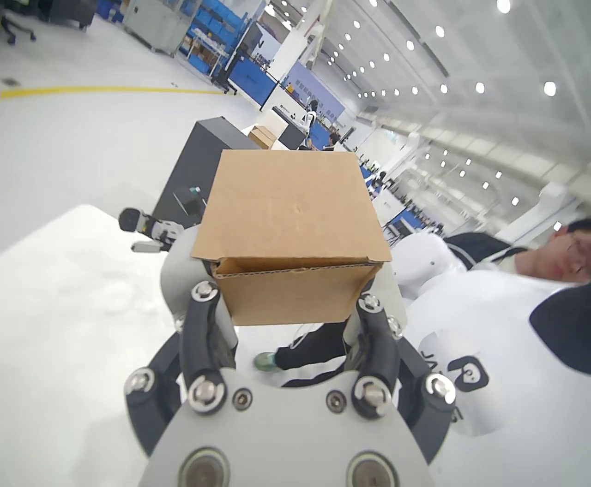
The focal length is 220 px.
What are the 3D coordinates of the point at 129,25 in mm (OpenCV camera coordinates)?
(-3317, -4638, 4125)

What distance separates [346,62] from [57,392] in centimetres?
941.9

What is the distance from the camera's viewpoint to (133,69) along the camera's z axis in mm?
3159

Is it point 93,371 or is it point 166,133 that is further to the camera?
point 166,133

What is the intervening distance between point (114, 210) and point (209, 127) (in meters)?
0.960

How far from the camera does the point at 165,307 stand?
0.604 metres

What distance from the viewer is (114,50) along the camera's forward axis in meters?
3.158

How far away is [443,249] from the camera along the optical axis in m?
0.383

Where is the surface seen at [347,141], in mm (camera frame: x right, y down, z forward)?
(1994, -3528, 7338)

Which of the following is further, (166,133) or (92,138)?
(166,133)

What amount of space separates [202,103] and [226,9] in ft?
11.261

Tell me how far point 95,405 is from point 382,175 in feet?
24.241

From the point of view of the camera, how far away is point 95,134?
1.799m

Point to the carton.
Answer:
(286, 220)

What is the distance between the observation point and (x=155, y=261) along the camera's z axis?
0.676 metres

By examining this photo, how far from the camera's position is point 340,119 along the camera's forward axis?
7195mm

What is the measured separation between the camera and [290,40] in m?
5.876

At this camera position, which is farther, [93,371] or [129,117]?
[129,117]
